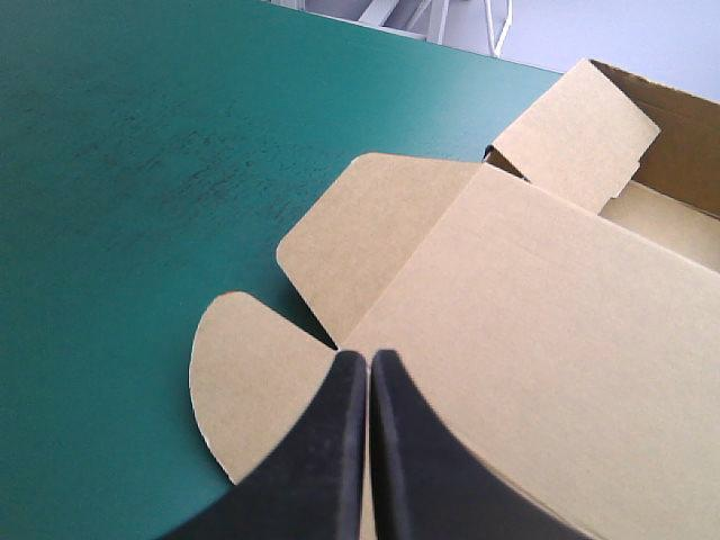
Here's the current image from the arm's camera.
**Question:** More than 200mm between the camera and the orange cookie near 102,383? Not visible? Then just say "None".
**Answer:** None

**Question:** Can the camera see the lid right now?
**Answer:** Yes.

